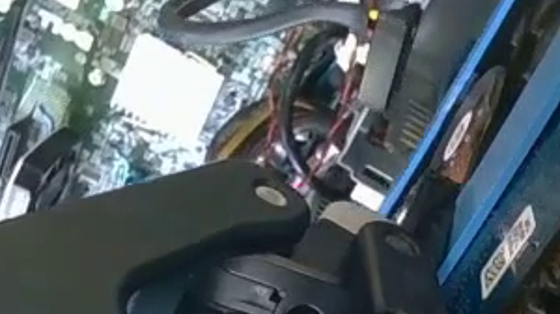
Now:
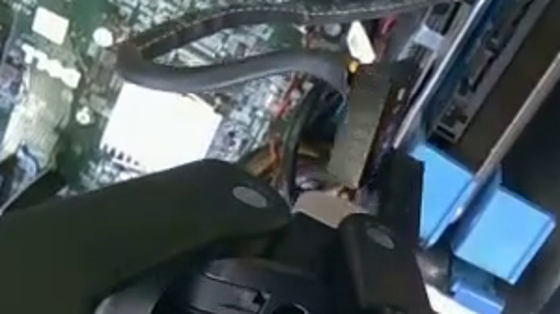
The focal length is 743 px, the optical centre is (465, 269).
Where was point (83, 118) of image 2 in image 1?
[94, 79]
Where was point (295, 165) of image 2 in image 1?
[292, 117]
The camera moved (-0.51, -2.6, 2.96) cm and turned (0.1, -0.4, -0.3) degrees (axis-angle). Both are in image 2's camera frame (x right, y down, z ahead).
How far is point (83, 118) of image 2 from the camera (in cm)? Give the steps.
In image 1: (94, 79)
Lens distortion: small
With the camera's turn undone = (94, 79) rotated by (-0.1, 0.4, 0.3) degrees = (102, 79)
Shift in y = 79 - 118 = -39 px
Pixels from centre = 79 - 269 = -190 px
Depth = (focal length × move down - pixels from centre × move ahead) / shift = (743 × (-2.6) - (-190) × 2.96) / (-39) = (-1931.8 - (-562.4)) / (-39) = -1369.4 / (-39) = 35.1 cm
